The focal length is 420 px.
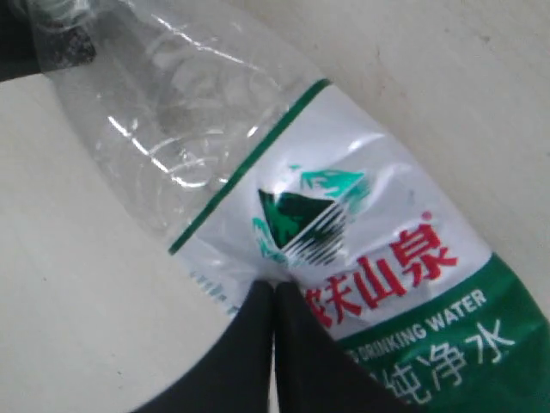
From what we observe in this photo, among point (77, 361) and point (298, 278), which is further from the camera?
point (77, 361)

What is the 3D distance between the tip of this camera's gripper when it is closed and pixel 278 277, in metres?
0.014

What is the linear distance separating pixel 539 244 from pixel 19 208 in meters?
0.158

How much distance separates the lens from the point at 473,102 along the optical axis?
97 mm

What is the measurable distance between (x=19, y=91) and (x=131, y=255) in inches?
2.53

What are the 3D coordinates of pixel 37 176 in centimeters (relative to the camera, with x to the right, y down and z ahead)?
(-7.9, -0.4, 14.3)

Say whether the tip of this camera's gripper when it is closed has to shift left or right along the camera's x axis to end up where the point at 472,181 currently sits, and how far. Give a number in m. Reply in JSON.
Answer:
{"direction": "right", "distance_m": 0.048}

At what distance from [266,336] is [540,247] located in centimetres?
6.8

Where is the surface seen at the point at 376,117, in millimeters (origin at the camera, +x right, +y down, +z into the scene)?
(25, -18, 104)

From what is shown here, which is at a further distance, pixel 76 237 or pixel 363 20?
pixel 76 237

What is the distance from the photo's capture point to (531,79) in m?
0.093

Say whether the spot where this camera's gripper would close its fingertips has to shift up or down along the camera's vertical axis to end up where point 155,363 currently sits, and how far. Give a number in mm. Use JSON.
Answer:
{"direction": "down", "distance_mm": 29}

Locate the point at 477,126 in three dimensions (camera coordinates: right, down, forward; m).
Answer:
(0.047, -0.014, 0.098)

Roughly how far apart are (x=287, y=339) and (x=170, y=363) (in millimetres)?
83

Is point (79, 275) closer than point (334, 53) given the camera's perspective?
No

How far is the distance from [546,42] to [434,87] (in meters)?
0.023

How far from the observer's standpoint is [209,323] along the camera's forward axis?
14.2cm

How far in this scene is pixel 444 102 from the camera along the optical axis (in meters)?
0.099

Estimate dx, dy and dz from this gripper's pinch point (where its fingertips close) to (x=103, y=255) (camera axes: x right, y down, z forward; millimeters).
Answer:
(-57, -9, 25)

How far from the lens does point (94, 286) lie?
14.9cm

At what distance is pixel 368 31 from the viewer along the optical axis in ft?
0.326

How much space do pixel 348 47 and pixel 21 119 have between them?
0.107m

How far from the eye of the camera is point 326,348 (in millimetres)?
78

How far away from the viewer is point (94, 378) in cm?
16.0

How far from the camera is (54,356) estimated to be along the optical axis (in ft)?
0.536
